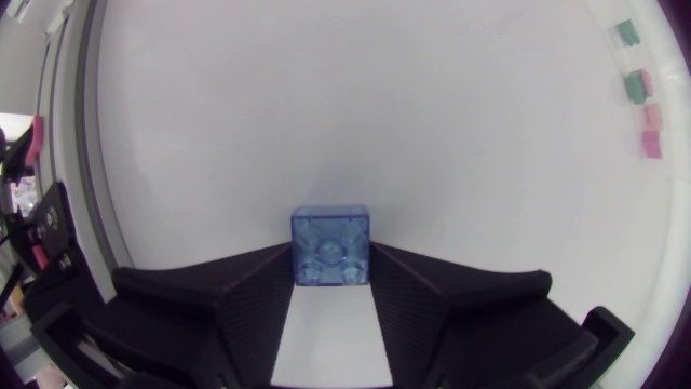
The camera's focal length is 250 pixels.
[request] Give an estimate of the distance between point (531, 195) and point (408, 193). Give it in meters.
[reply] My estimate is 0.081 m.
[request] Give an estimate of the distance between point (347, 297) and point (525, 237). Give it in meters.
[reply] My estimate is 0.112 m.
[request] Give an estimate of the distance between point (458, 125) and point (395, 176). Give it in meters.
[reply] My estimate is 0.042 m.
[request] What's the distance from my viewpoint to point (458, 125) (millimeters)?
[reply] Estimated at 109 mm.
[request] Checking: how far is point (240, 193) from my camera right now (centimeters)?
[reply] The depth is 11.4 cm.
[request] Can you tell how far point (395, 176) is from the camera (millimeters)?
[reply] Roughly 112 mm.
